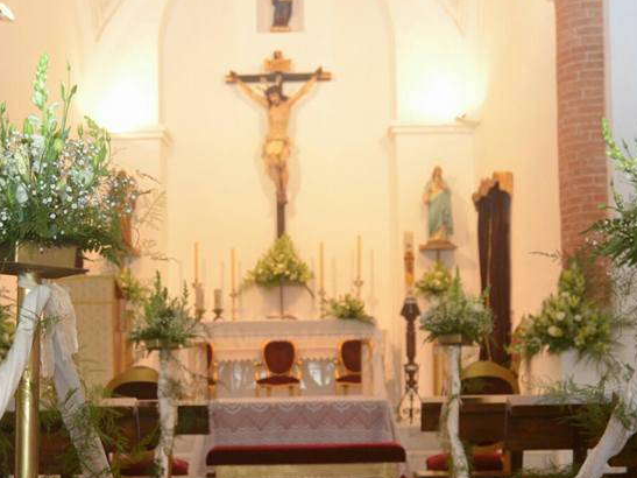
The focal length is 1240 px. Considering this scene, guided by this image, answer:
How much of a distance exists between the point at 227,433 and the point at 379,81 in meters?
8.23

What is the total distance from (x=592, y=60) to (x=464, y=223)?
559cm

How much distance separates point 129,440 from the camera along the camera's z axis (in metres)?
6.24

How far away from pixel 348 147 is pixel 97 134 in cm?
1252

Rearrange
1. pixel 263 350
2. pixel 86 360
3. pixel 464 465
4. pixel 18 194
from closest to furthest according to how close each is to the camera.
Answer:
1. pixel 18 194
2. pixel 86 360
3. pixel 464 465
4. pixel 263 350

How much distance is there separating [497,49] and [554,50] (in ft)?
9.73

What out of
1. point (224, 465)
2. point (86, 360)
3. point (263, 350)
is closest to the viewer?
point (86, 360)

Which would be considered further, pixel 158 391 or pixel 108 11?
pixel 108 11

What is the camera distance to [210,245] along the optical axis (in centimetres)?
1635

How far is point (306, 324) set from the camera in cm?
1460

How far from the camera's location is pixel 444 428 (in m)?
6.79

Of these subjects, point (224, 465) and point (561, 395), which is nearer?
point (561, 395)

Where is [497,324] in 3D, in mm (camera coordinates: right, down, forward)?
(1999, 954, 13785)

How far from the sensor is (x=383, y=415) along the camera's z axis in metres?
9.19

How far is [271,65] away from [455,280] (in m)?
8.57

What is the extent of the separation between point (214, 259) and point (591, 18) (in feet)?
24.1

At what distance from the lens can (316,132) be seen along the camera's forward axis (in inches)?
651

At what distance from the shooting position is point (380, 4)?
1654cm

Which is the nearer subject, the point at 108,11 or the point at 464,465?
the point at 464,465

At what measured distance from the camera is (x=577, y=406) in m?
5.38

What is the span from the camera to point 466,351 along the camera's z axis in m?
14.9

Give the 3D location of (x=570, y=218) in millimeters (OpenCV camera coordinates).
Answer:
(2058, -167, 10122)

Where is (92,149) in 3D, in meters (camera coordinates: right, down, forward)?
(-0.73, -0.29, 4.01)
